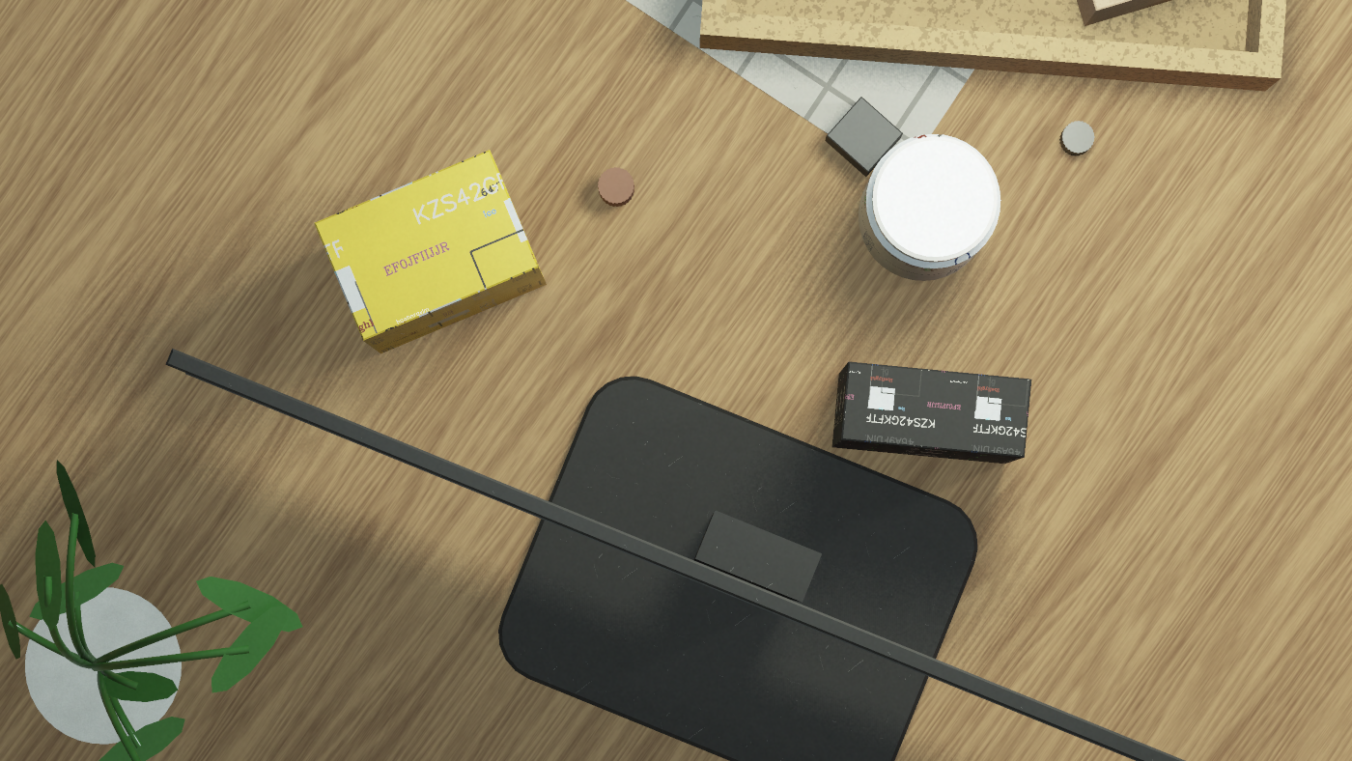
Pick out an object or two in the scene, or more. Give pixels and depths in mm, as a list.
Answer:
- cap (616, 186): 2859 mm
- box (931, 412): 2718 mm

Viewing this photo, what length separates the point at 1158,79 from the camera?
9.410 ft

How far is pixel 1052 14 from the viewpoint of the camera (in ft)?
9.47

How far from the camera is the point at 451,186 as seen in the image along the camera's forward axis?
2721 millimetres

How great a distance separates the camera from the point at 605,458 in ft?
9.42

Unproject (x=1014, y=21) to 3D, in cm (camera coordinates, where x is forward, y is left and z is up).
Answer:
(288.5, -17.9, 19.0)

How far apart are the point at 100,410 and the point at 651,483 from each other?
0.962ft

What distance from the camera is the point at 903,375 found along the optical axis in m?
2.72

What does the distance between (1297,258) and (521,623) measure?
0.45 meters

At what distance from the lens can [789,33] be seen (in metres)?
2.81

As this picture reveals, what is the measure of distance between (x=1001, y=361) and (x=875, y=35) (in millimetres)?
195

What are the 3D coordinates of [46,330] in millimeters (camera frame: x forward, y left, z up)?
(2884, 332, 26)

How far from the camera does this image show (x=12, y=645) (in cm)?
272.8

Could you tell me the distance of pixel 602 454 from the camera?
287.2cm

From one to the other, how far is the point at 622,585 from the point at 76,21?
0.41 metres
